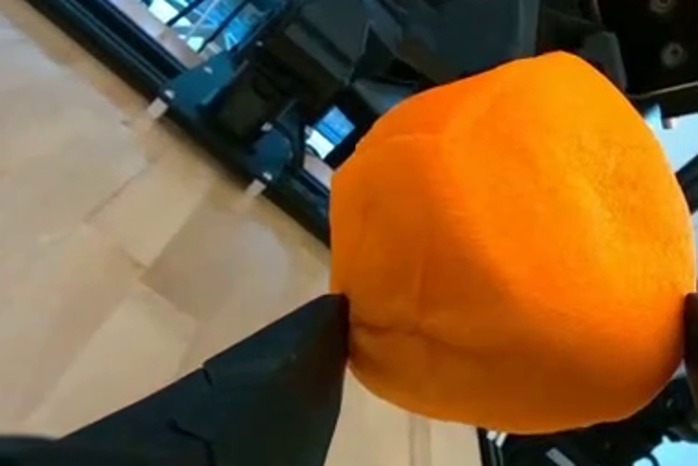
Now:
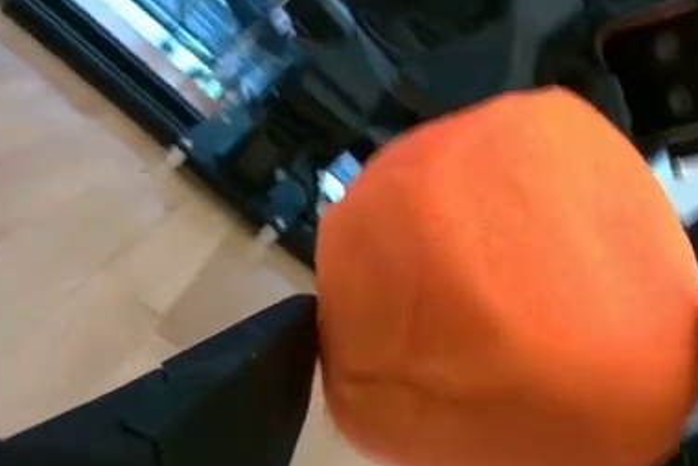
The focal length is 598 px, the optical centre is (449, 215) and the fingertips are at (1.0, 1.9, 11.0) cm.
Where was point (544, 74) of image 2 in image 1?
[541, 32]
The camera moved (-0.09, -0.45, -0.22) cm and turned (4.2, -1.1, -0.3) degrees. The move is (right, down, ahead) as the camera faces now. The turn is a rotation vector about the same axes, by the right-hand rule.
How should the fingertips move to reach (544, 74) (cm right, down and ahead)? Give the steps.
In image 1: (541, 32)
Lens distortion: small
With the camera's turn undone = (541, 32) rotated by (-4.2, 1.1, 0.3) degrees = (552, 79)
Disparity in x = 552 - 544 = 8 px, too small to triangulate
Depth by eye ≈ 18.2 cm
Right of the camera = (x - centre x) × depth / focal length = (544 - 449) × 18.2 / 598 = 2.9 cm
Down from the camera = (y - centre y) × depth / focal length = (74 - 215) × 18.2 / 598 = -4.3 cm
From the fingertips = (right, down, depth) - fingertips = (2.9, -4.3, 18.2) - (1.0, 1.9, 11.0) = (1.9, -6.2, 7.2) cm
Would the fingertips close on that exact spot? no
